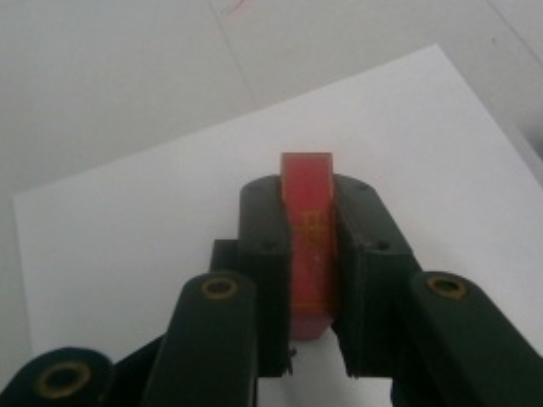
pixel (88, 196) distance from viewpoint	144 mm
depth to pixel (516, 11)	159 mm
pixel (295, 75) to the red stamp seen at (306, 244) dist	82 mm
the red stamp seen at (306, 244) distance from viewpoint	93 mm
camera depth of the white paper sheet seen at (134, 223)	139 mm
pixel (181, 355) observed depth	58 mm
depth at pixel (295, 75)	156 mm
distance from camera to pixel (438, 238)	130 mm
